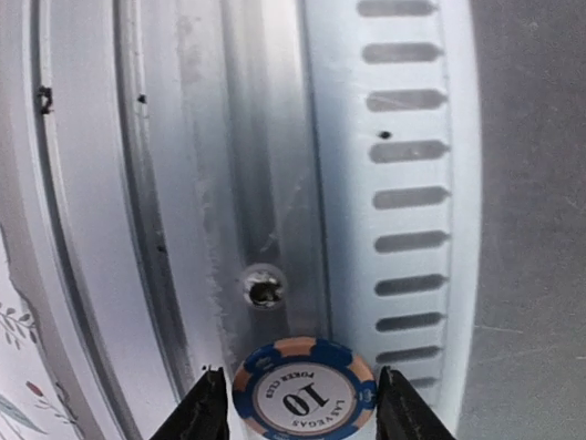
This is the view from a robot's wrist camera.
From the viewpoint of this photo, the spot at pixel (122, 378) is 10.8 cm away.
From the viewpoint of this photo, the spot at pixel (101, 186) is 9.1 cm away.
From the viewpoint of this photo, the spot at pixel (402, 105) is 7.8 cm away.
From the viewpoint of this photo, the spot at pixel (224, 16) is 7.6 cm away.
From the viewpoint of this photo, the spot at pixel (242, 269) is 9.2 cm away.
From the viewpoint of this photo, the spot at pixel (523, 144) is 7.7 cm away.
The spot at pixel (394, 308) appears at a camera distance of 9.1 cm.
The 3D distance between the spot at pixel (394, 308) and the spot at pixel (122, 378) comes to 8.8 cm.
